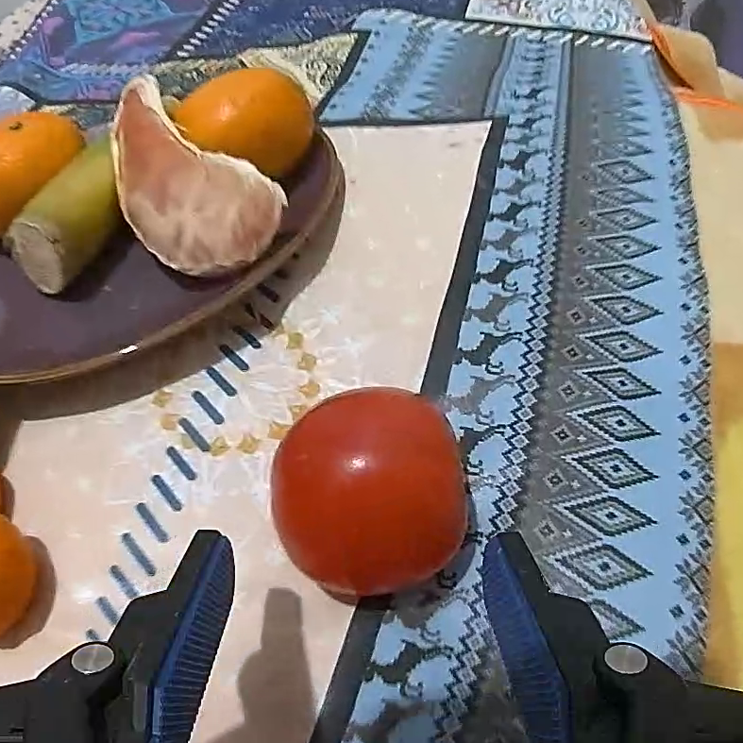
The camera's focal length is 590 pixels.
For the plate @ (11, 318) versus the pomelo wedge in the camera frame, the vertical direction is down.
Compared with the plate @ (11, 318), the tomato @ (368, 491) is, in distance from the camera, closer.
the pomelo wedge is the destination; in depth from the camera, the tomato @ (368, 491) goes farther
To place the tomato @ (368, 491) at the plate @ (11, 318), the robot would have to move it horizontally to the left in the image.
